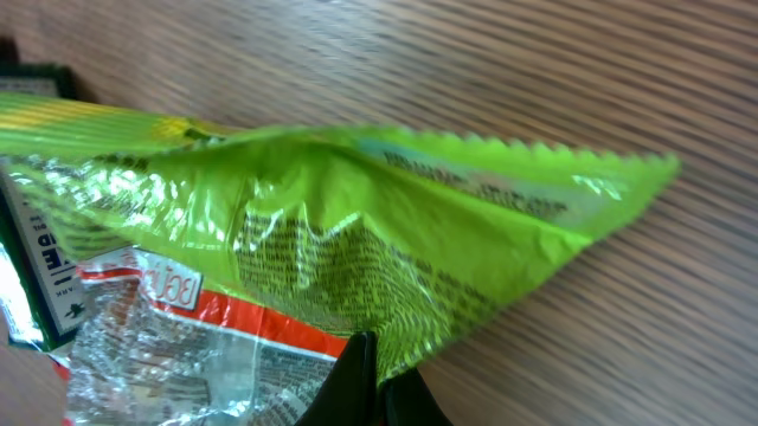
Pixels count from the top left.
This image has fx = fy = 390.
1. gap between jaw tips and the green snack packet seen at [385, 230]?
35 mm.
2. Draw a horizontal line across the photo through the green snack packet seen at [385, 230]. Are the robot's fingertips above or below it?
Below.
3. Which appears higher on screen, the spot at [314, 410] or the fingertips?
The fingertips.
